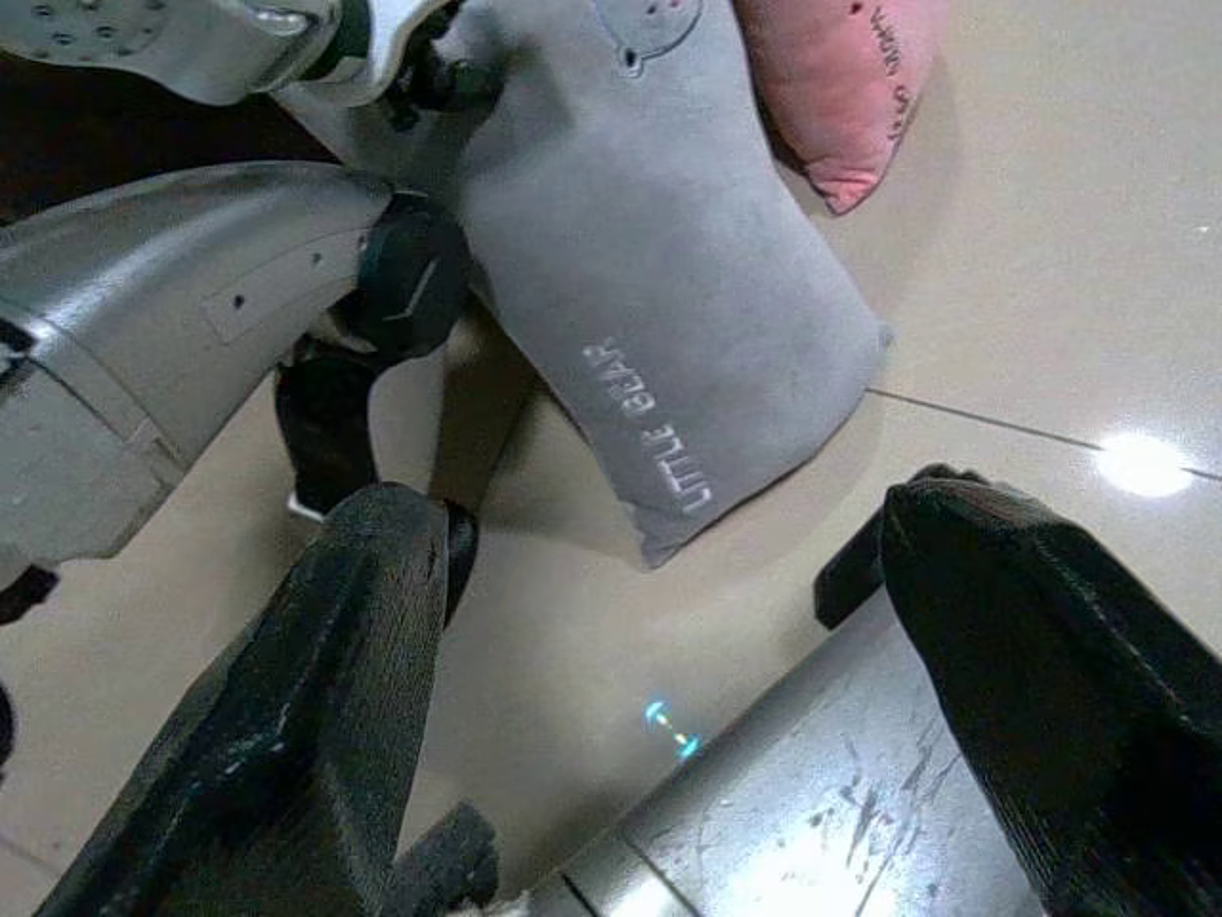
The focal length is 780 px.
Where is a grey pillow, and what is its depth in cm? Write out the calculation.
Pixel: (663, 281)
Opposite edges: (495, 314), (779, 182)
Size in pixels = sqrt((779 - 495)^2 + (314 - 182)^2) = 313 px
Physical size: about 19.9 cm
Depth = focal length * physical size / size in pixels = 780 * 19.9 / 313 = 49.6 cm
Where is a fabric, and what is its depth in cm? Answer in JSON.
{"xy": [837, 65], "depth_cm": 56.6}
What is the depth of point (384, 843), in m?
0.074
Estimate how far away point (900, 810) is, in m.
0.137
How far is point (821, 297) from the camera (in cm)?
52.3
